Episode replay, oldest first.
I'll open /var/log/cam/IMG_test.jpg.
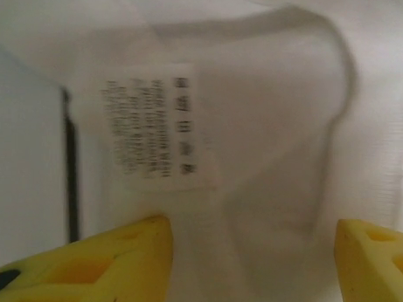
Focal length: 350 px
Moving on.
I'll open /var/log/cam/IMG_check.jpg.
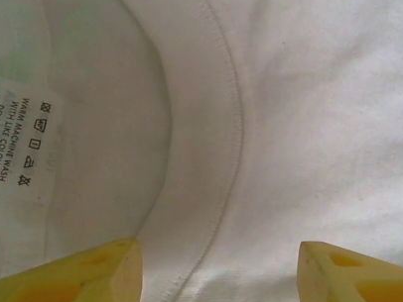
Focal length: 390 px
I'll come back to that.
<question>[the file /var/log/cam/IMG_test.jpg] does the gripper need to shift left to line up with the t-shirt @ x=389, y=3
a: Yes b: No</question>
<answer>b</answer>
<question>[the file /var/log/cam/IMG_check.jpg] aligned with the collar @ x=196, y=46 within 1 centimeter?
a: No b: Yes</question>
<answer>a</answer>
